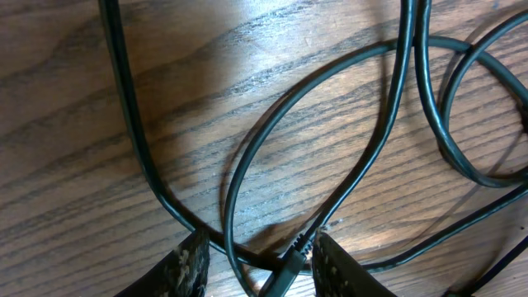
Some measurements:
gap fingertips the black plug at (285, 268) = 0.041 m
